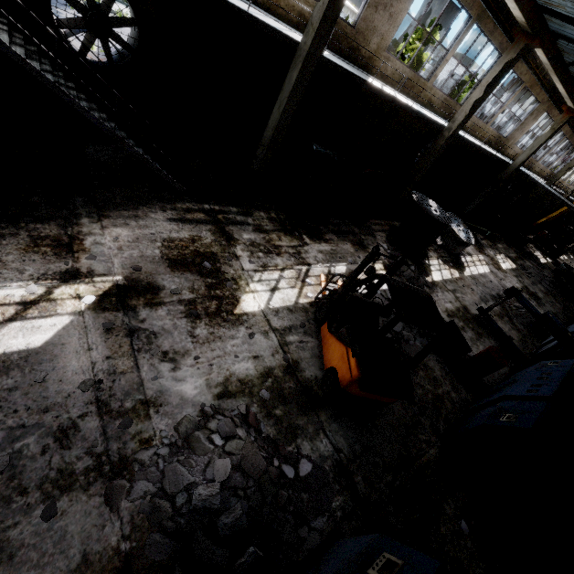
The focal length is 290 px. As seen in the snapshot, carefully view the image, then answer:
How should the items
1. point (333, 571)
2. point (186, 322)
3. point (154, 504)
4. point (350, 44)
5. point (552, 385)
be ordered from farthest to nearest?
point (350, 44)
point (552, 385)
point (186, 322)
point (154, 504)
point (333, 571)

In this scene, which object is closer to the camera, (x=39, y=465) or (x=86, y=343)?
(x=39, y=465)

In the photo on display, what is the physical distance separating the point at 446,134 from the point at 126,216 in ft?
46.4

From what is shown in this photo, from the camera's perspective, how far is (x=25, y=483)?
3.30 m

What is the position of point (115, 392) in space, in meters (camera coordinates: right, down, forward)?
(-2.51, 1.55, 4.28)

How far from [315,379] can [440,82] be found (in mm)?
75223

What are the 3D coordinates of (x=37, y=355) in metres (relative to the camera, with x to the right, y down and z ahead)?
(-3.54, 0.97, 4.15)

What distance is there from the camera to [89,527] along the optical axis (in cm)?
330

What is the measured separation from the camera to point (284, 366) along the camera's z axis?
232 inches

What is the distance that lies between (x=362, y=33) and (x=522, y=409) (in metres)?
13.3

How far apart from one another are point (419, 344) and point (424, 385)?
1395mm

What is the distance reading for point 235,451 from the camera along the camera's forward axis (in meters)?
4.09

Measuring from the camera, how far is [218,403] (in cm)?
484

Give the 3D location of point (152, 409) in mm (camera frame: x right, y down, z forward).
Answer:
(-2006, 1831, 4341)

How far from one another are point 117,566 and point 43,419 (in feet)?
6.31

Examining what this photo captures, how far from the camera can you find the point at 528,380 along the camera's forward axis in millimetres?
7375

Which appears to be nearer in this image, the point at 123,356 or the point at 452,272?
the point at 123,356

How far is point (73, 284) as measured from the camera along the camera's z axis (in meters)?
5.05

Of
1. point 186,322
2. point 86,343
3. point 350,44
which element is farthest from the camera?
point 350,44

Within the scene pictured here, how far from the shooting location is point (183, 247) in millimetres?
6790

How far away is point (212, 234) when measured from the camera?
24.8 ft

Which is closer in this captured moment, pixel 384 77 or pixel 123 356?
pixel 123 356

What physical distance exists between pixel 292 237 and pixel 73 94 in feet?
19.3
